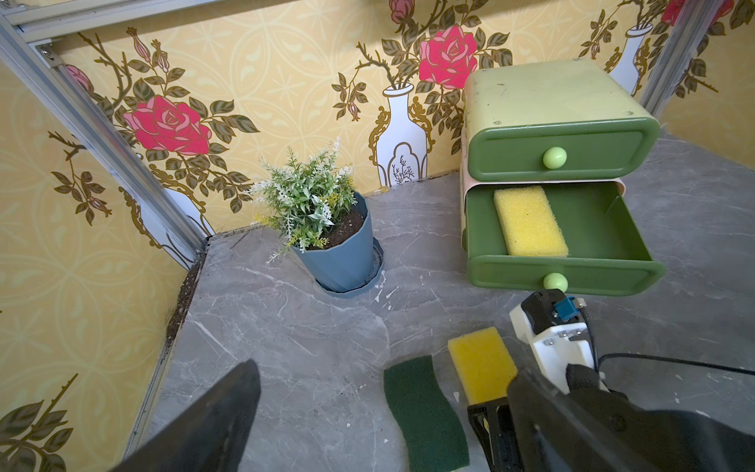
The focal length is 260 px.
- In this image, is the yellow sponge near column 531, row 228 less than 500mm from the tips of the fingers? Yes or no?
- Yes
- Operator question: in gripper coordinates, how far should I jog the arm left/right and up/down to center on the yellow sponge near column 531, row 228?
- Right: 178mm, down: 52mm
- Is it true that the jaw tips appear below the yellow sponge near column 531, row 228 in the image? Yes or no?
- Yes
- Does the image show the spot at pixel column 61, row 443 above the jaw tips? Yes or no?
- No
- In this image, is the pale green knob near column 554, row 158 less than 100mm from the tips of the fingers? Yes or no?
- No
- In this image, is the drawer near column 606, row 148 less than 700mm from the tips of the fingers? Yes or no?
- Yes
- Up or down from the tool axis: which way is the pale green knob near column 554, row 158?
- Up
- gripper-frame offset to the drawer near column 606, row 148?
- Right: 243mm, up: 33mm, forward: 225mm
